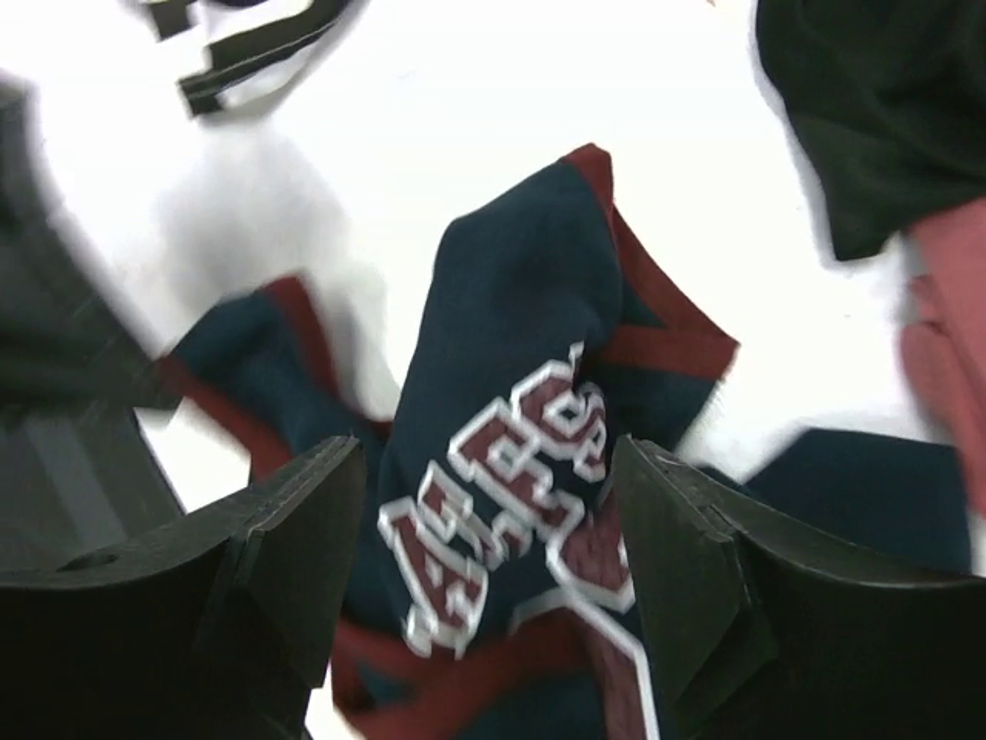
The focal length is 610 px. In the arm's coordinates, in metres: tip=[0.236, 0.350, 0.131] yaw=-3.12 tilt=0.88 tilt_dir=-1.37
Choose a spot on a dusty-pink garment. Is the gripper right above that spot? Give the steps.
Dusty-pink garment: at (943, 347)
Spot straight below the gripper: (510, 425)
Error right in the picture: about 0.149 m
Error up in the picture: about 0.026 m
Picture right, in the arm's axes = (cos(yaw), sin(yaw)) = (cos(-3.12), sin(-3.12)) = (-1.000, -0.022)
Picture up, in the arm's axes = (-sin(yaw), cos(yaw)) = (0.022, -1.000)
Move = error right * picture right + error up * picture up = 0.149 * (-1.000, -0.022) + 0.026 * (0.022, -1.000) = (-0.148, -0.029) m
New position = tip + move = (0.236, 0.350) + (-0.148, -0.029) = (0.088, 0.321) m
Distance to move = sqrt((-0.148)^2 + (-0.029)^2) = 0.151 m
Lined up (within 0.02 m)? 0.151 >= 0.02, so no
